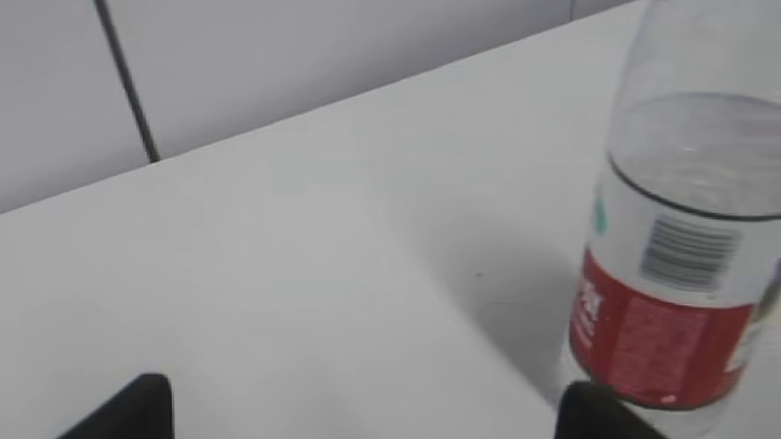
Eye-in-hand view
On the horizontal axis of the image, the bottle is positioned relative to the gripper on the right.
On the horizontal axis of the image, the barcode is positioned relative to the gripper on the right.
